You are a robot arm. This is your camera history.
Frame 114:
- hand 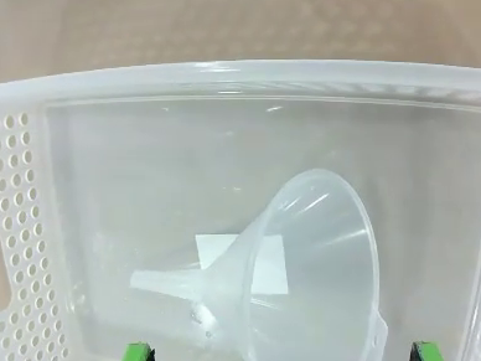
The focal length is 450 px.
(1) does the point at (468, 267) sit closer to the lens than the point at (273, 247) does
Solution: yes
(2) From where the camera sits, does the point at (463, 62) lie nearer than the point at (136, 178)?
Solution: yes
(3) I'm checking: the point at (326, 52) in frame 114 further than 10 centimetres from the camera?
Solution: yes
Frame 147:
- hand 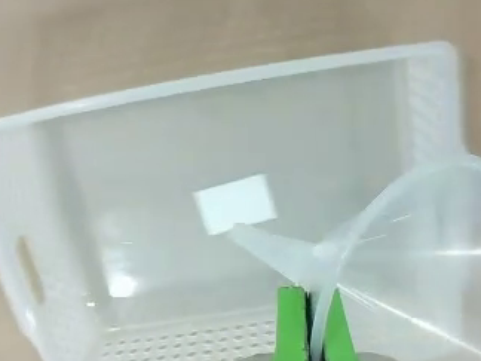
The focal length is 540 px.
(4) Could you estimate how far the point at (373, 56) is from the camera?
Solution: It's roughly 27.3 centimetres from the lens.
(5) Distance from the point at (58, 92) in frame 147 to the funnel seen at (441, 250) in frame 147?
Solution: About 28.1 centimetres.
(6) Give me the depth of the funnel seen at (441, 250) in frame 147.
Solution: I'd estimate 17.6 centimetres.
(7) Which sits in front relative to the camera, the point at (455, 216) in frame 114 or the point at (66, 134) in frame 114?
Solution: the point at (455, 216) in frame 114
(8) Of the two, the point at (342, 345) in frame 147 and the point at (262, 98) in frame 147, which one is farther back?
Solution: Probably the point at (262, 98) in frame 147.
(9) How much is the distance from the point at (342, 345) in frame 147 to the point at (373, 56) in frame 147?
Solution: Looks like 19.2 centimetres.
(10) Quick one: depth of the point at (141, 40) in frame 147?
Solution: Estimated at 34.4 centimetres.
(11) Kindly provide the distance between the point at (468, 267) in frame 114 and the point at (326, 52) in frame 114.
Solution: Estimated: 12.5 centimetres.
